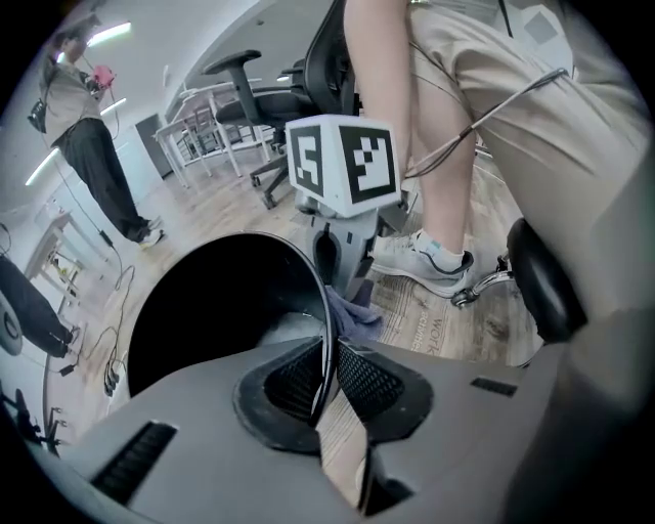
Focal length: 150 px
point (252, 173) range from camera: 33.8 inches
point (329, 216) range from camera: 6.1 inches
point (449, 295) range from camera: 12.7 inches
point (319, 214) range from camera: 6.8 inches
point (213, 148) range from camera: 120.8 inches
point (337, 122) range from camera: 2.9 inches
point (253, 130) z-depth: 79.3 inches
